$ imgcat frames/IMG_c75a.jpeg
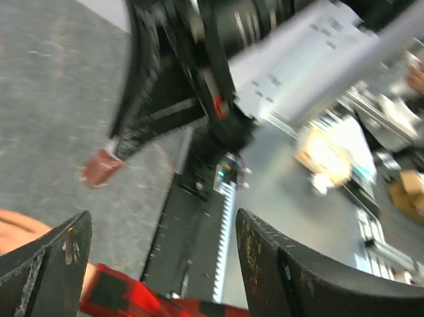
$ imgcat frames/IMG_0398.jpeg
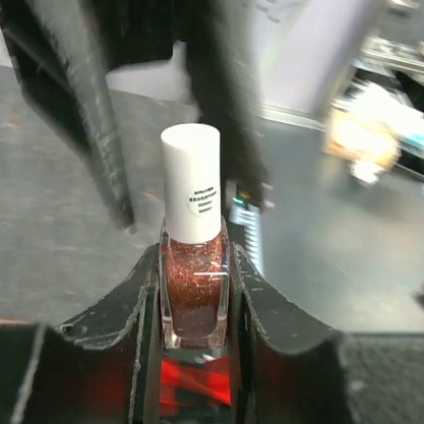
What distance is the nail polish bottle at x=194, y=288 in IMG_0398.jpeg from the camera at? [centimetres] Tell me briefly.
The depth is 11 cm.

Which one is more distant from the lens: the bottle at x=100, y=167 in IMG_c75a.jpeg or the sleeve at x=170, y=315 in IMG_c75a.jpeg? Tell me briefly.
I think the sleeve.

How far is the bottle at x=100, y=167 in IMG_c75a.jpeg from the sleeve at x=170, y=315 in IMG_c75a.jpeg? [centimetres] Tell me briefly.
Around 23 cm.

